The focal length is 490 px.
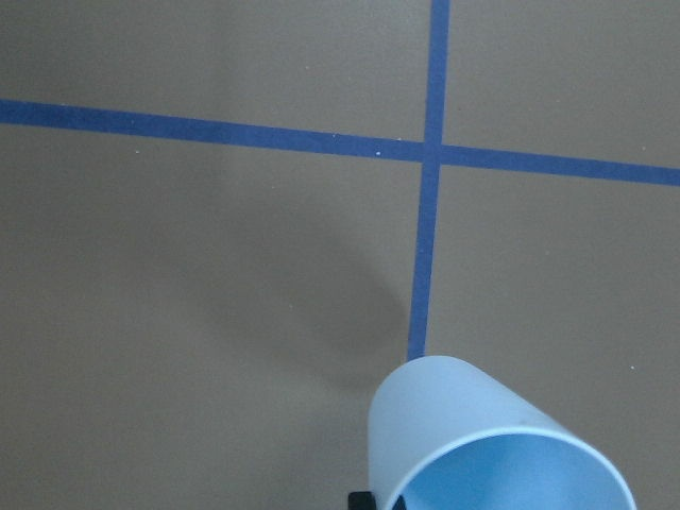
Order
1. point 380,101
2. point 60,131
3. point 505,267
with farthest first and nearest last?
point 505,267 > point 380,101 > point 60,131

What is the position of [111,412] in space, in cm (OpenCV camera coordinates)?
(-10.7, 7.3, 22.9)

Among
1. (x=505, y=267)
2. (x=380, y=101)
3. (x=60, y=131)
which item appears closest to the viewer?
(x=60, y=131)

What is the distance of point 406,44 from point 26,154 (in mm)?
180

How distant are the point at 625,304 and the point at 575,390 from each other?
0.189 ft

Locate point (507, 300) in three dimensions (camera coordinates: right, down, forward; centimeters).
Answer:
(9.1, 2.3, 26.8)

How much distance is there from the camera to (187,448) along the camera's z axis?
0.24 m

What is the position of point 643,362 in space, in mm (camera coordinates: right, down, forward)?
(180, 63, 293)

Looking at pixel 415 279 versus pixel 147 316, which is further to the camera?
pixel 415 279

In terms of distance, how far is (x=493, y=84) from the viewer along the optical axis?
0.25 meters

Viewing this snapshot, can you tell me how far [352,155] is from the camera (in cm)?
24.1

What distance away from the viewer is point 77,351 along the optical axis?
223mm

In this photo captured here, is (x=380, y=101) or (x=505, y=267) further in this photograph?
(x=505, y=267)

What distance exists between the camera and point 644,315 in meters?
0.29

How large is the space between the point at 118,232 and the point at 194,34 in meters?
0.10

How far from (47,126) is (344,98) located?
132 millimetres

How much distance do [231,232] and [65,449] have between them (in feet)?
0.41

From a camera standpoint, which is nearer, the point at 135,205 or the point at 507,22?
the point at 135,205

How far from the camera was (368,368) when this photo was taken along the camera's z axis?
0.836ft

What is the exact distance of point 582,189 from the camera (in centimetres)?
27.1

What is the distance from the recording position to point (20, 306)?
8.50 inches

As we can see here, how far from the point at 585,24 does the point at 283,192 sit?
7.26 inches

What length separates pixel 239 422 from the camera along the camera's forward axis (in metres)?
0.24
